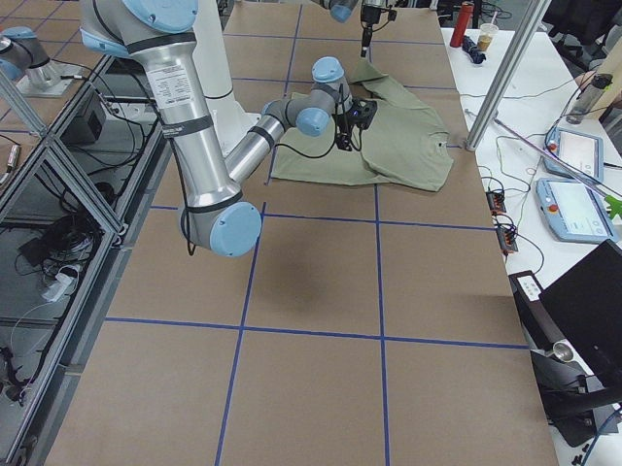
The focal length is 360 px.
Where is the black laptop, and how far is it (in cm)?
(577, 317), 90.1 cm
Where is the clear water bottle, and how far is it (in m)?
(588, 95), 1.650 m
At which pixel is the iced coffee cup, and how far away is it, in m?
(487, 32), 2.018 m
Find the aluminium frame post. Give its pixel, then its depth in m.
(534, 17), 1.018 m
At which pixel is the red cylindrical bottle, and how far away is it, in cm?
(463, 22), 196.9 cm
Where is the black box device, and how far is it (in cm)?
(95, 124), 250.4 cm
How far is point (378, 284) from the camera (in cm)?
110.0
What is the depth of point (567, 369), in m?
1.016
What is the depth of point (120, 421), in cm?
88.5
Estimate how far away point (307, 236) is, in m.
1.201
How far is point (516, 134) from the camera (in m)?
1.647
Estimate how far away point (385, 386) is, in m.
0.932
